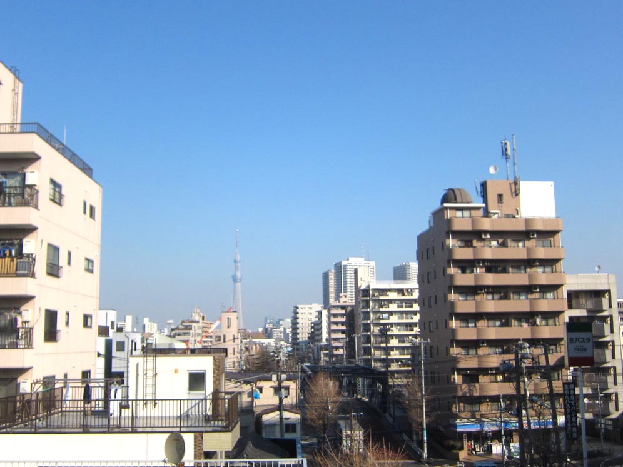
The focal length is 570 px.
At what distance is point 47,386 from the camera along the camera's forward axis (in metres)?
20.8

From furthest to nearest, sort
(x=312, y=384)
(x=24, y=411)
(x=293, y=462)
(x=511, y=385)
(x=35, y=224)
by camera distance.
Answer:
(x=312, y=384) → (x=511, y=385) → (x=35, y=224) → (x=24, y=411) → (x=293, y=462)

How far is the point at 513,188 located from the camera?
50.5 m

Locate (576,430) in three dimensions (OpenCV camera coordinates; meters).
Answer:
(15.19, 11.30, 32.66)

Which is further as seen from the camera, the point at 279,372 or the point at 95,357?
the point at 279,372

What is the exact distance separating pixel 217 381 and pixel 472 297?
3270 cm

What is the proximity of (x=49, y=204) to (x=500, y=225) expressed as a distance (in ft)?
118

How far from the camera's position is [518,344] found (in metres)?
27.2

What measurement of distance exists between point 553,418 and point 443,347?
27.8 metres

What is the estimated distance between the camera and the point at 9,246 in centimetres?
2072

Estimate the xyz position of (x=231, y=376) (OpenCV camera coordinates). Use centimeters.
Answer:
(-675, 1213, 4822)

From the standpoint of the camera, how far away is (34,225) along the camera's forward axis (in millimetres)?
20516

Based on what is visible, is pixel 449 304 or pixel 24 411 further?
pixel 449 304

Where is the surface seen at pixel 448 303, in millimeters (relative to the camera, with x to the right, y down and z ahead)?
(11180, 5705, 46375)

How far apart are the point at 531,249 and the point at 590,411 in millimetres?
13570

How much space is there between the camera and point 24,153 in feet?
67.7

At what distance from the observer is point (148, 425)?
14.8 meters

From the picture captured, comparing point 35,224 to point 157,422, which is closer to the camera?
point 157,422

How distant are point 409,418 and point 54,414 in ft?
120

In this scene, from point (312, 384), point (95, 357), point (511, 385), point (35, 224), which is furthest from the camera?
point (312, 384)

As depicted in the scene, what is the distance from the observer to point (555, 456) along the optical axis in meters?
22.1

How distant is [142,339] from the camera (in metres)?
53.7

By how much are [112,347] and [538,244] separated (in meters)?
36.3
